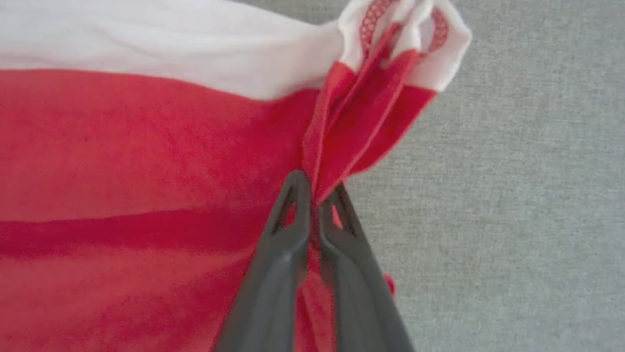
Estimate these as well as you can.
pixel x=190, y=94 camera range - 117 millimeters
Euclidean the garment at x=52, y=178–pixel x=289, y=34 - 90 millimeters
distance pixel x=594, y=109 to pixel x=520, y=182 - 44 millimeters
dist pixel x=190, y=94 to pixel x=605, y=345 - 214 millimeters
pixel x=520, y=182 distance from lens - 147 millimeters
